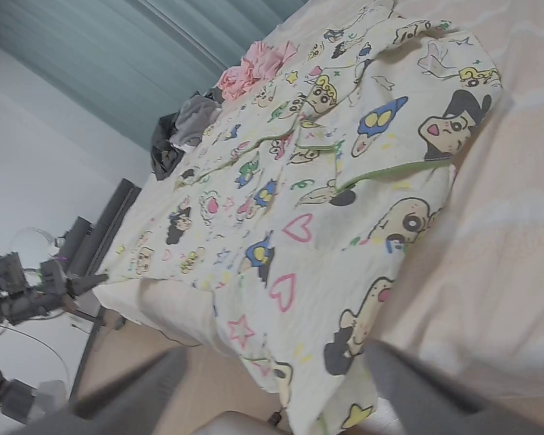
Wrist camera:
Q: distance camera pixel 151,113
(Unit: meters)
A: From the lens, pixel 151,113 is about 2.26 m away.
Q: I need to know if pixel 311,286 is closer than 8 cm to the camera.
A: no
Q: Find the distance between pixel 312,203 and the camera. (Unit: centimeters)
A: In camera coordinates, pixel 312,203 has a depth of 18 cm.
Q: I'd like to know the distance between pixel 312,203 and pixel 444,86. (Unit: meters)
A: The segment joining pixel 312,203 and pixel 444,86 has a length of 0.13 m.
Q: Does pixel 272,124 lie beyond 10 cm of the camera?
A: yes
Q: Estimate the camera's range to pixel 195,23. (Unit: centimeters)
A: The distance from the camera to pixel 195,23 is 146 cm.
